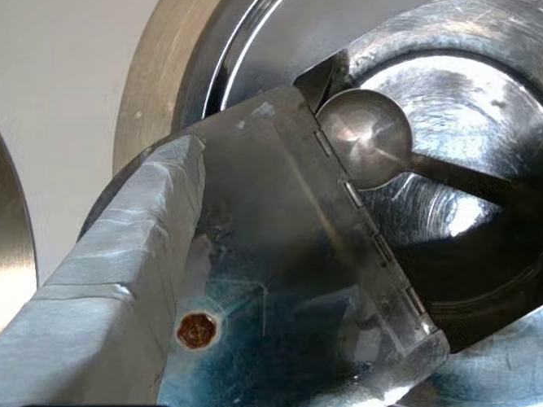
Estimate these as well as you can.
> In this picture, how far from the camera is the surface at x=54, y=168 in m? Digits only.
0.274
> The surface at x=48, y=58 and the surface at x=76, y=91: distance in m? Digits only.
0.023
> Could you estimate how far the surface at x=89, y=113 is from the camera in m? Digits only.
0.268
